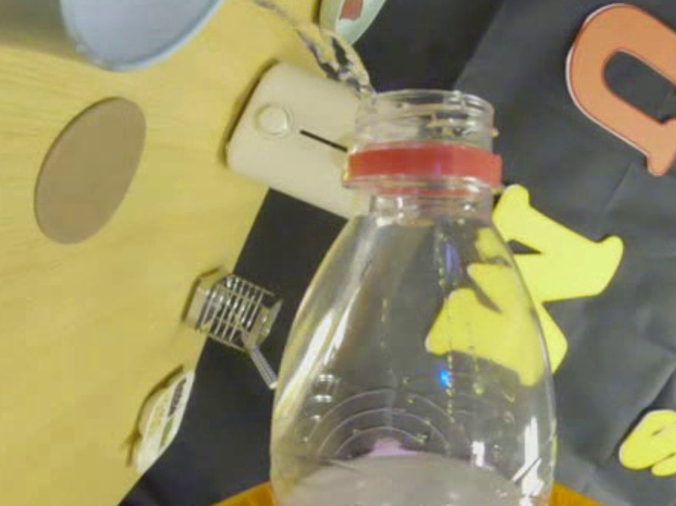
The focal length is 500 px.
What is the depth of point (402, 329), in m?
0.090
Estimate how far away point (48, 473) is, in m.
0.364
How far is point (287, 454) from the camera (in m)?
0.094
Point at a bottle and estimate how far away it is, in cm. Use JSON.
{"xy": [415, 400], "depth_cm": 8.7}
